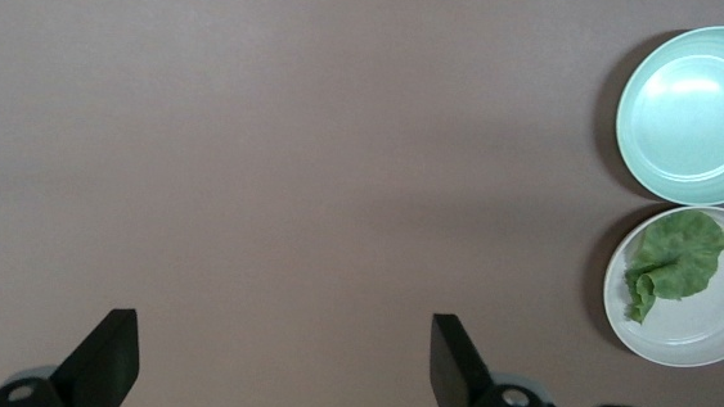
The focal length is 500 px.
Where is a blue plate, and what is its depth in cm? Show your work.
Location: (670, 107)
Opposite edges: (669, 40), (669, 200)
Span in the image = 200 - 40 = 160 px
Actual span ≈ 18.0 cm
Distance from the camera = focal length * actual span / span in the image = 500 * 18.0 / 160 = 56.2 cm
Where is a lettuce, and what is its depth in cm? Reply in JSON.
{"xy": [674, 263], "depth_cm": 57.8}
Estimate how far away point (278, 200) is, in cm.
59.8
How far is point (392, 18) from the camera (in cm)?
56.3
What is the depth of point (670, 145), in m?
0.565
